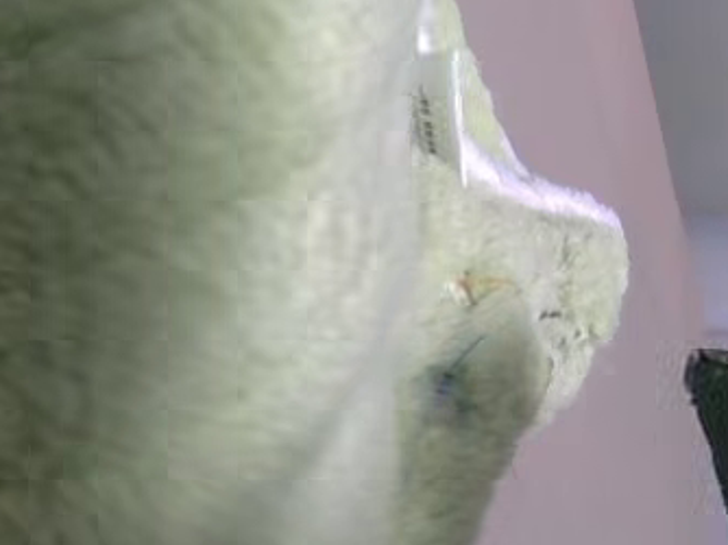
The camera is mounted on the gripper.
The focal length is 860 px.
farther object (the surface at x=415, y=517 | the surface at x=42, y=155) ... surface at x=415, y=517
range the surface at x=598, y=301 to the surface at x=225, y=478 (metres) ... 0.111
depth reading for the surface at x=598, y=301 (metres) ... 0.156
the surface at x=450, y=454 depth value (metres) ... 0.096
the surface at x=42, y=155 → the surface at x=214, y=456 length (metres) ... 0.023
